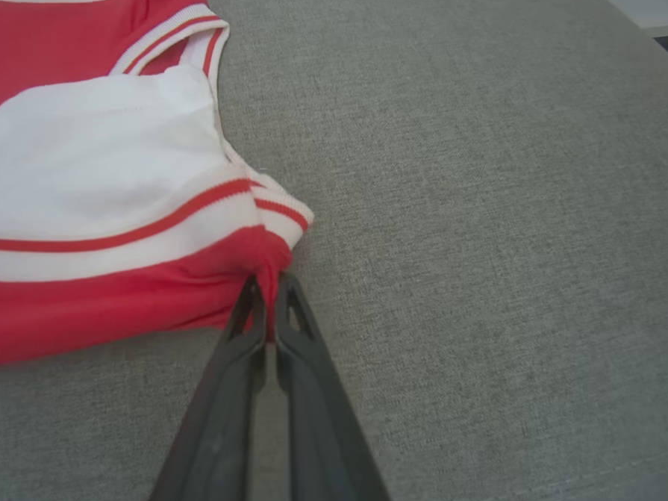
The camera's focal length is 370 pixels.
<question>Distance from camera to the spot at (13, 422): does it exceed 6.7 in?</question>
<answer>no</answer>
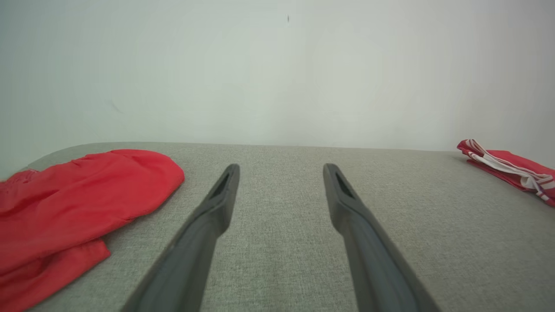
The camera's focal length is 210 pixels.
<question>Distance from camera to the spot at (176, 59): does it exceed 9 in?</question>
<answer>yes</answer>
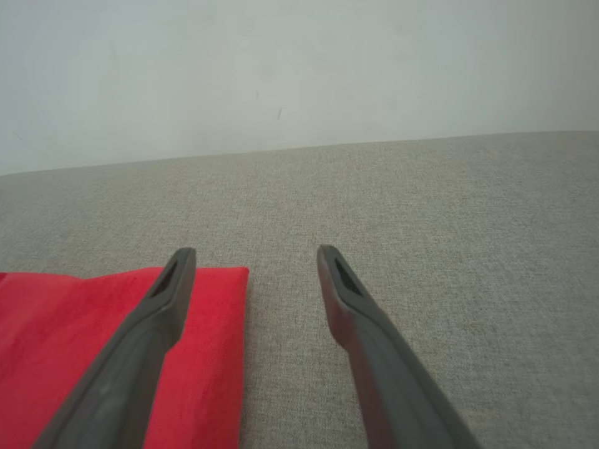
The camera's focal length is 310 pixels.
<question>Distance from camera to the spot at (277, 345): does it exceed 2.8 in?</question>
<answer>yes</answer>
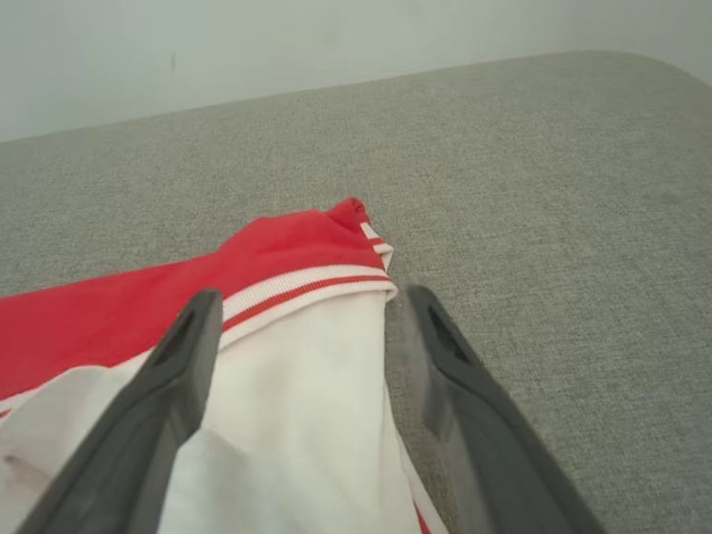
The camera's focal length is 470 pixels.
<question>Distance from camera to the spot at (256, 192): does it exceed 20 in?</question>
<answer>no</answer>
